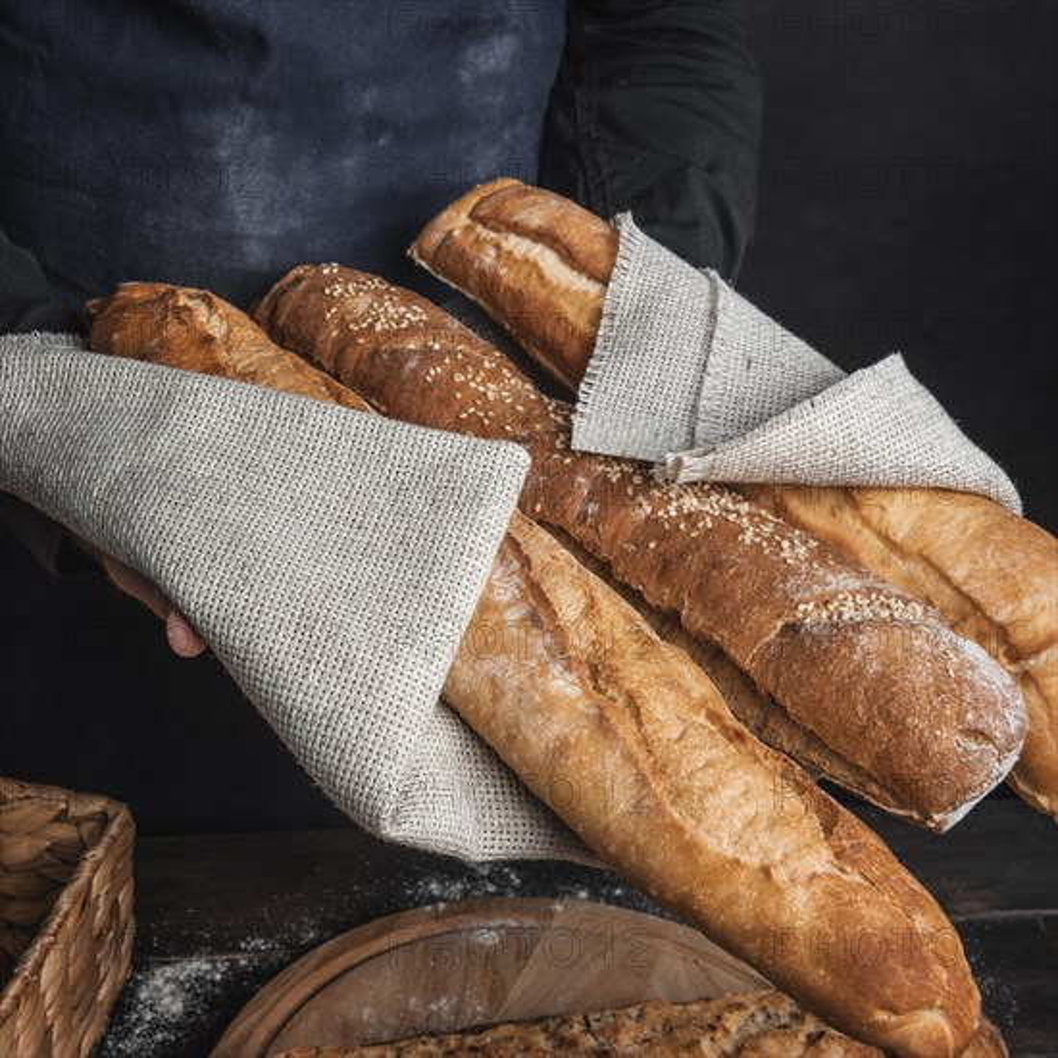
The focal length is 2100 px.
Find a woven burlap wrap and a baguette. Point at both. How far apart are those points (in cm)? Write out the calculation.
Woven burlap wrap: at (755, 393), depth ≈ 111.7 cm
Baguette: at (697, 560), depth ≈ 106.3 cm
Difference in the image plane ≈ 9.5 cm
Depth difference = 111.7 − 106.3 = 5.4 cm
Straight-line distance = √(difference in the image plane² + depth difference²) = √(9.5² + 5.4²) = 10.9 cm
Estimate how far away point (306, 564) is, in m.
0.966
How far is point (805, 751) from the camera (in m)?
1.030
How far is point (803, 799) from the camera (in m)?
0.968
